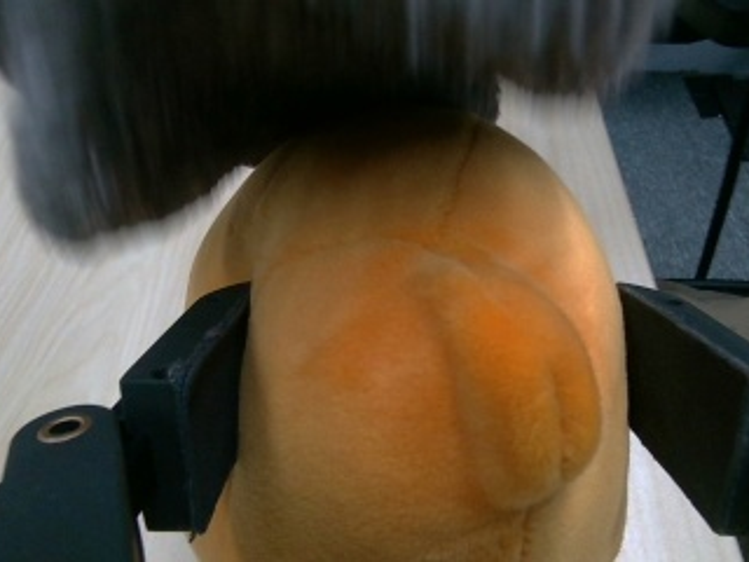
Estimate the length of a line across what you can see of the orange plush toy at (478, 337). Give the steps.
Actual size: about 5.6 cm
Edge pixels: (249, 337), (621, 337)
Size in pixels = 621 - 249 = 372 px
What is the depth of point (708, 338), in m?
0.074
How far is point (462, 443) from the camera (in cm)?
6.3
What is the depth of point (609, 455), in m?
0.071
